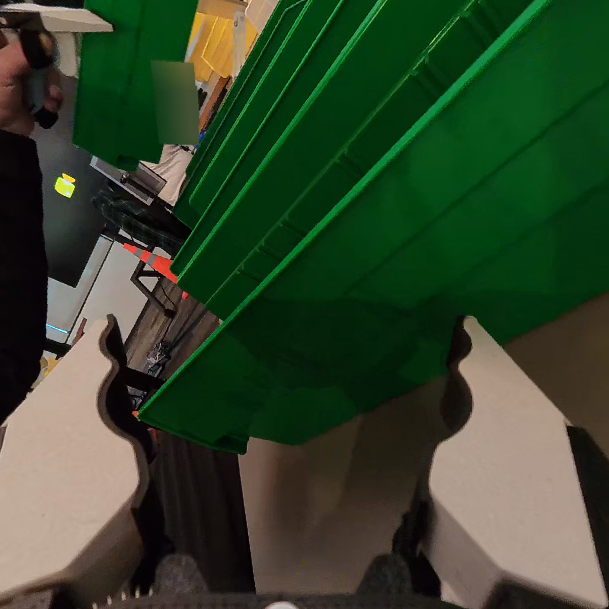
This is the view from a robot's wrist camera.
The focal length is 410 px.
[INFO] estimated depth of the spot at x=368, y=477: 0.196 m
[INFO] the spot at x=266, y=452 z distance from camera: 0.283 m
[INFO] camera proximity the spot at x=404, y=397 vs the spot at x=456, y=235: the spot at x=456, y=235
[INFO] the spot at x=320, y=520 range from camera: 0.208 m
[INFO] depth of the spot at x=557, y=556: 0.059 m
[INFO] depth reading for the spot at x=578, y=531: 0.063 m
